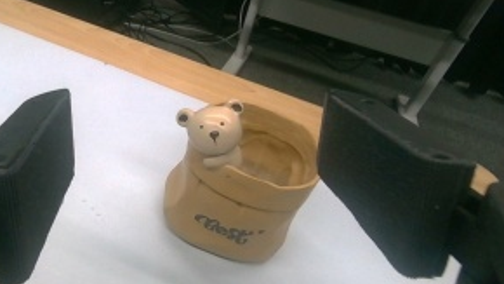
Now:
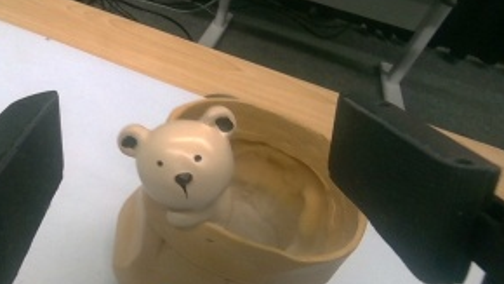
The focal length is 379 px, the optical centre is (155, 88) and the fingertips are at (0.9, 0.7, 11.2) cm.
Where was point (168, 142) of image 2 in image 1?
[205, 116]
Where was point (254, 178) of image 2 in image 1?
[259, 159]
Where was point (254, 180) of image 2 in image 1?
[259, 161]
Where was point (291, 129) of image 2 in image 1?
[283, 122]
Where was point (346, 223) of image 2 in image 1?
[313, 175]
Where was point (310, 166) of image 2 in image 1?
[295, 147]
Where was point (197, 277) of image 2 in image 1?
[220, 204]
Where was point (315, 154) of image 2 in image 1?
[298, 138]
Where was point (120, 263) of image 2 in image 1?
[170, 204]
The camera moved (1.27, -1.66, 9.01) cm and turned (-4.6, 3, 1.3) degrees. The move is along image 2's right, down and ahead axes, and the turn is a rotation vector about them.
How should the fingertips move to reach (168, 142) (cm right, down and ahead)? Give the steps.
Same point in image 1: (205, 116)
Lens distortion: small
Without the rotation = (205, 116) rotated by (4.6, -3, -1.3) degrees = (185, 85)
Disparity in y = 85 - 142 = -57 px
Pixels from centre = 85 - 88 = -3 px
Depth = (focal length · move down - pixels from centre · move ahead) / disparity = (379 · (-1.66) - (-3) · 9.01) / (-57) = (-629.14 - (-27.03)) / (-57) = -602.11 / (-57) = 10.6 cm
Right of the camera = (x - centre x) · depth / focal length = (168 - 155) · 10.6 / 379 = 0.4 cm
Down from the camera = (y - centre y) · depth / focal length = (142 - 88) · 10.6 / 379 = 1.5 cm
From the fingertips = (right, down, depth) - fingertips = (0.4, 1.5, 10.6) - (0.9, 0.7, 11.2) = (-0.5, 0.8, -0.6) cm
Between the fingers? yes
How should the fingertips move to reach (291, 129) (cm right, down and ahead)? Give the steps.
Same point in image 1: (283, 122)
Lens distortion: small
Without the rotation = (283, 122) rotated by (4.6, -3, -1.3) degrees = (261, 89)
Disparity in y = 89 - 129 = -40 px
Pixels from centre = 89 - 88 = 1 px
Depth = (focal length · move down - pixels from centre · move ahead) / disparity = (379 · (-1.66) - 1 · 9.01) / (-40) = (-629.14 - 9.01) / (-40) = -638.15 / (-40) = 16.0 cm
Right of the camera = (x - centre x) · depth / focal length = (291 - 155) · 16.0 / 379 = 5.7 cm
Down from the camera = (y - centre y) · depth / focal length = (129 - 88) · 16.0 / 379 = 1.7 cm
From the fingertips = (right, down, depth) - fingertips = (5.7, 1.7, 16.0) - (0.9, 0.7, 11.2) = (4.8, 1.0, 4.8) cm
Between the fingers? no
